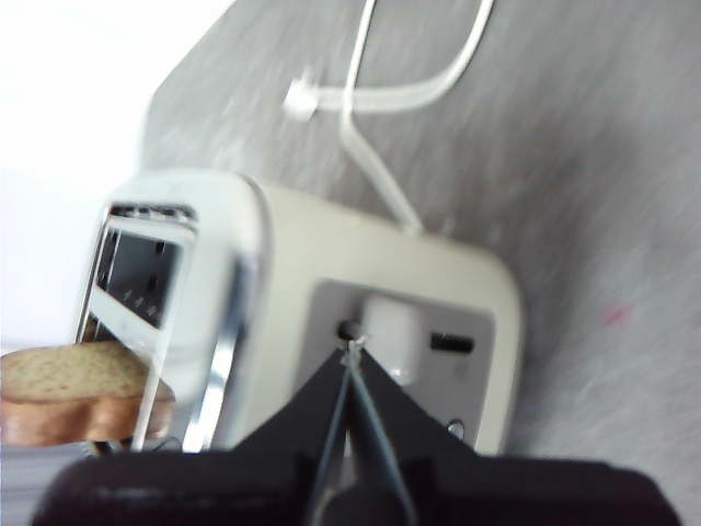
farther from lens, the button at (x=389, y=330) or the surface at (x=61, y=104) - the surface at (x=61, y=104)
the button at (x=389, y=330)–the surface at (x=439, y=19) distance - 11.8 in
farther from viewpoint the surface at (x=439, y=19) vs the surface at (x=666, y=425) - the surface at (x=439, y=19)
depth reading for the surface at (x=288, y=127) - 21.7 in
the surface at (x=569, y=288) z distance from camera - 10.3 in
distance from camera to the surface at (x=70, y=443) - 8.2 in
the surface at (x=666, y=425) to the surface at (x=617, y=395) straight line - 0.9 in
